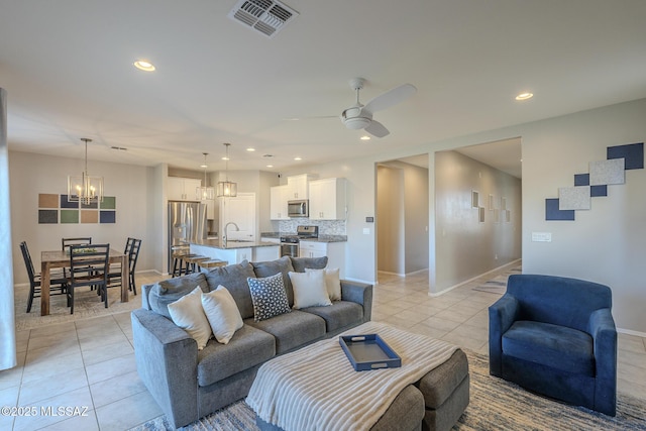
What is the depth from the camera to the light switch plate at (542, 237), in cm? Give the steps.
Opposite edges: (531, 237), (551, 237)
Physical size across the view ≈ 27.8 cm
Apparent size = 551 − 531 = 20 px
Focal length ≈ 300 px
Depth = focal length × physical size ÷ apparent size = 300 × 27.8 ÷ 20 = 417.0 cm
